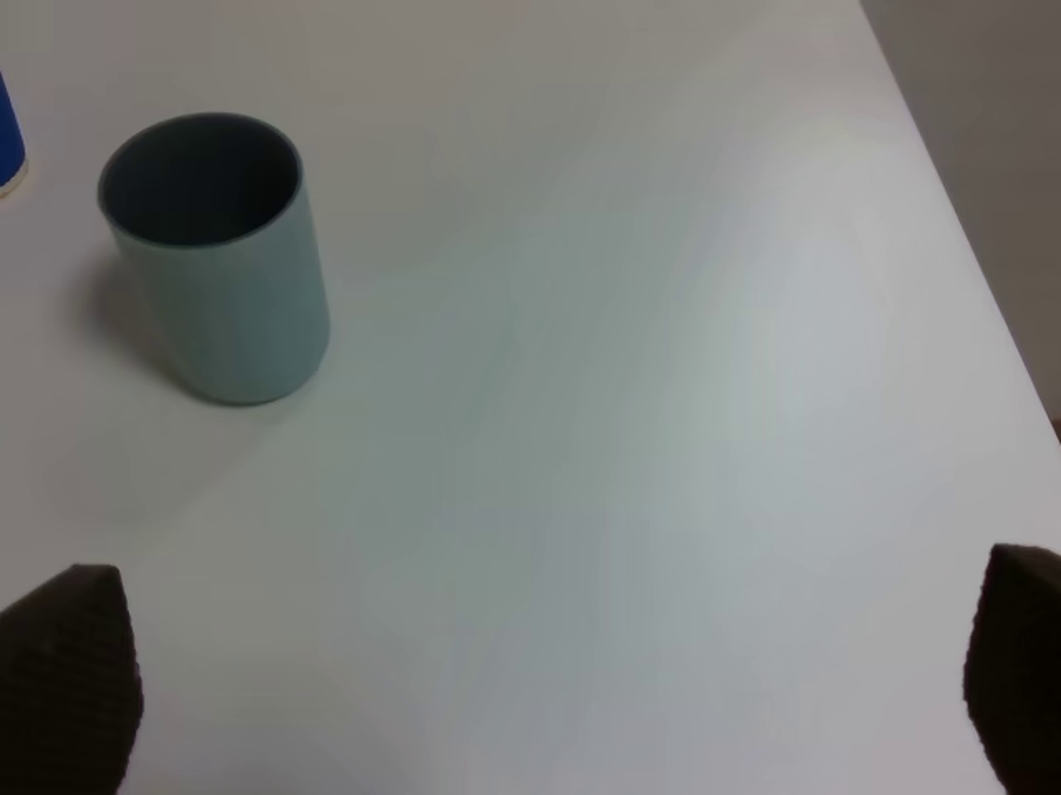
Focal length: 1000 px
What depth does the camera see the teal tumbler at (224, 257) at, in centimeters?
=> It's about 31 cm away.
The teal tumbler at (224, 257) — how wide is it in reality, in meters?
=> Close to 0.06 m.
